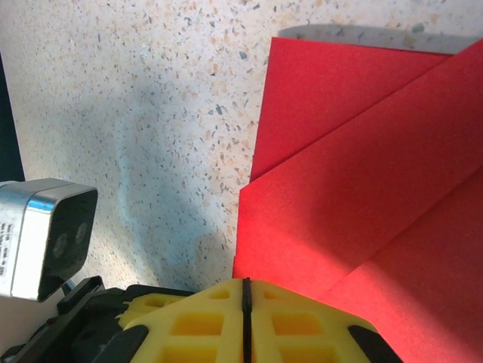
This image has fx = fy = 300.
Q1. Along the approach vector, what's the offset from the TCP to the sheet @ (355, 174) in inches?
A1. 0.6

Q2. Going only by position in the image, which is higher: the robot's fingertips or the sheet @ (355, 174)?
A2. the sheet @ (355, 174)

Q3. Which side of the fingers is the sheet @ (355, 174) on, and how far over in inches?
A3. right: 1.3

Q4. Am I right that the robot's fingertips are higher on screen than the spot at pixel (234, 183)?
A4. no

